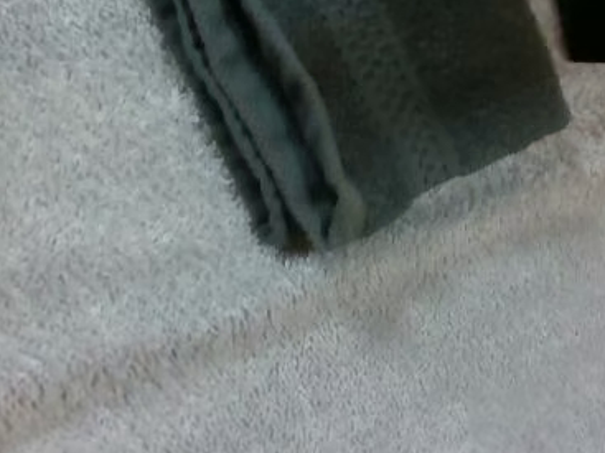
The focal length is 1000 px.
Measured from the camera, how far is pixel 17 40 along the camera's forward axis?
0.31 metres

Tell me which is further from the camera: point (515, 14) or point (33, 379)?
point (515, 14)

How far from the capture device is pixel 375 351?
0.35 meters

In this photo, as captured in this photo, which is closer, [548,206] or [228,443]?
[228,443]

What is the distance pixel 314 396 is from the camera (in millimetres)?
334

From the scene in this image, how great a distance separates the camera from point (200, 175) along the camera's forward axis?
1.089 ft

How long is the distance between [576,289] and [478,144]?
0.09 metres

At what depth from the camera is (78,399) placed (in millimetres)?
293

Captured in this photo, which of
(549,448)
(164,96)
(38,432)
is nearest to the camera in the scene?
(38,432)

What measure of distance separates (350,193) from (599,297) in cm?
14.9

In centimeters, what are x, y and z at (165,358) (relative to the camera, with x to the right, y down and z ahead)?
(-4.2, 4.0, 31.0)

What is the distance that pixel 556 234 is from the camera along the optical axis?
41.4 centimetres

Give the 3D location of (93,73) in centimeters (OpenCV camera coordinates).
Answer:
(-6.4, -4.7, 32.1)

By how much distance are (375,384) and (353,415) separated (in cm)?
1.5

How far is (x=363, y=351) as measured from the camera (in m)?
0.35

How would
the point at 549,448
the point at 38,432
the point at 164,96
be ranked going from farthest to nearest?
the point at 549,448 > the point at 164,96 > the point at 38,432

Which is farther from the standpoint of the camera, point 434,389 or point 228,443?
point 434,389

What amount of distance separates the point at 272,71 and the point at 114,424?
0.12m

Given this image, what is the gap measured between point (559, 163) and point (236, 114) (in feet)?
0.54

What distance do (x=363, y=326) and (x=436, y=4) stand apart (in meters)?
0.12

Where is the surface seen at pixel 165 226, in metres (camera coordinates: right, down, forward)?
(-0.043, 0.000, 0.321)

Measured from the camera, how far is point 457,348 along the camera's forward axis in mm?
371

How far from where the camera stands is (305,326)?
338 mm
